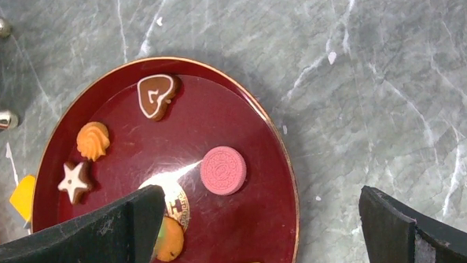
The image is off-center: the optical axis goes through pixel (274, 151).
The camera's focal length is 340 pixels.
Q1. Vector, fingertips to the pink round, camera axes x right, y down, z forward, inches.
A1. (-1.6, -0.2, 6.5)

